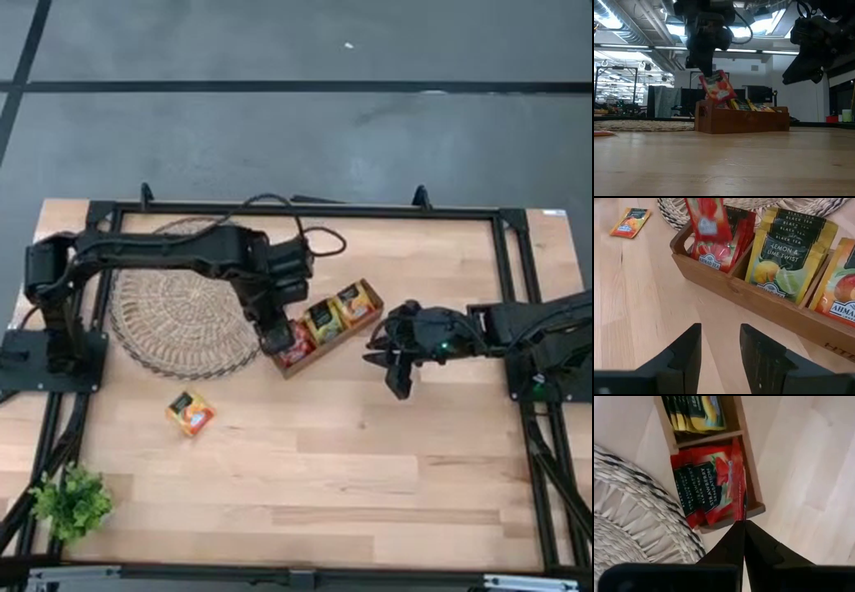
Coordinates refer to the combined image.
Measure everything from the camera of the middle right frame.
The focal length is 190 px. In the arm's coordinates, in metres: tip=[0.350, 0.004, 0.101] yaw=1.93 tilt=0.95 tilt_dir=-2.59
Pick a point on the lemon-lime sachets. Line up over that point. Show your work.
Lemon-lime sachets: at (784, 257)
Going straight down, the gripper lands at: (741, 375)
Gap right in the image ≈ 0.057 m
Gap up in the image ≈ 0.094 m
Image right, in the arm's axes = (cos(yaw), sin(yaw)) = (cos(1.93), sin(1.93)) = (-0.352, 0.936)
Image up, in the arm's axes = (-sin(yaw), cos(yaw)) = (-0.936, -0.352)
Move = gap right × image right + gap up × image up = 0.057 × (-0.352, 0.936) + 0.094 × (-0.936, -0.352) = (-0.108, 0.020) m
New position = tip + move = (0.350, 0.004) + (-0.108, 0.020) = (0.242, 0.024) m
Distance to move = √((-0.108)² + 0.020²) = 0.110 m
Already lined up (within 0.02 m)? 0.110 ≥ 0.02, so no
